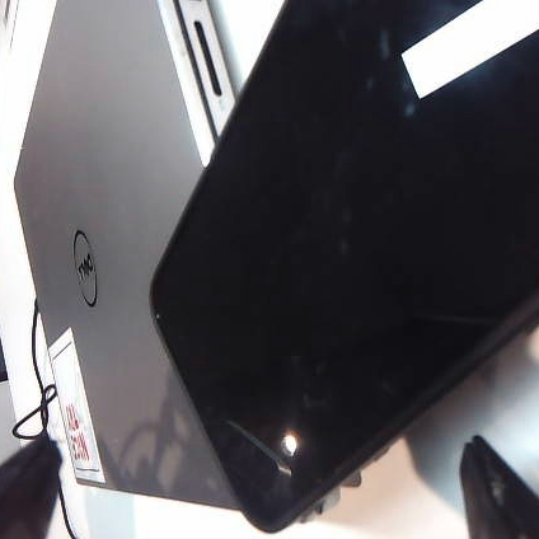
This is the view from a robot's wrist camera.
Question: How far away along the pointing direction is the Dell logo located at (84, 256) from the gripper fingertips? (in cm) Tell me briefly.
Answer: Around 18.1cm to go.

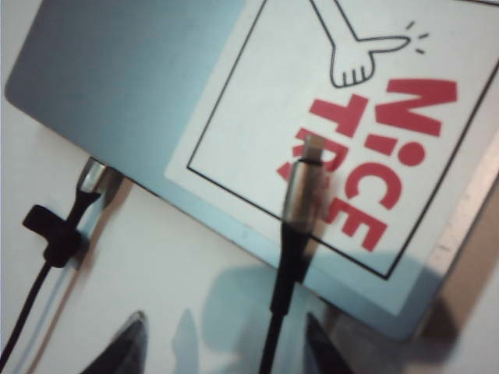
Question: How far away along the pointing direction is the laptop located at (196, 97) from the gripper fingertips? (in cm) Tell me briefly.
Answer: Around 6.6cm to go.

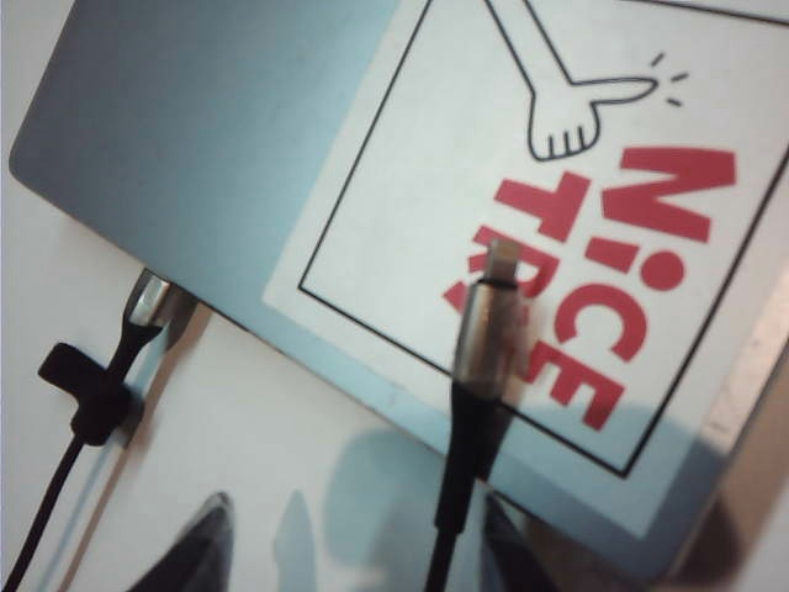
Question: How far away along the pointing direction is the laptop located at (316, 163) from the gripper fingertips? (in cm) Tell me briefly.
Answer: Around 6.3cm to go.

